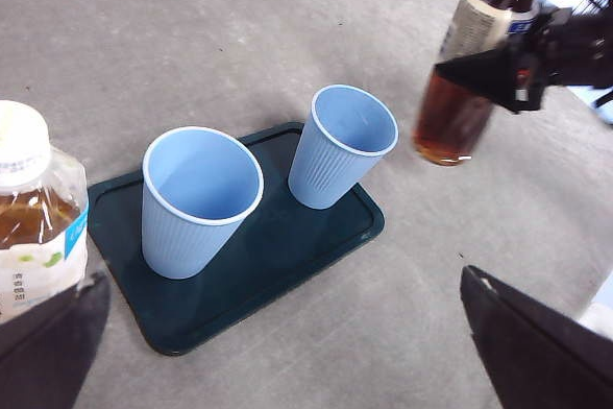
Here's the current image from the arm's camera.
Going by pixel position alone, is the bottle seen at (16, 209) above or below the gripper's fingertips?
above
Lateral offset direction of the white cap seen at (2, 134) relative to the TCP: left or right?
left
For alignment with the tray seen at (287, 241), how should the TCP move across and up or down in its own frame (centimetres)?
left 0.1 centimetres, down 15.1 centimetres
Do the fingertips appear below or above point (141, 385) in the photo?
above
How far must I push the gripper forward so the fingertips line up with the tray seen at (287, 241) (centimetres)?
29.2 centimetres
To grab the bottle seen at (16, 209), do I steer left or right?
left
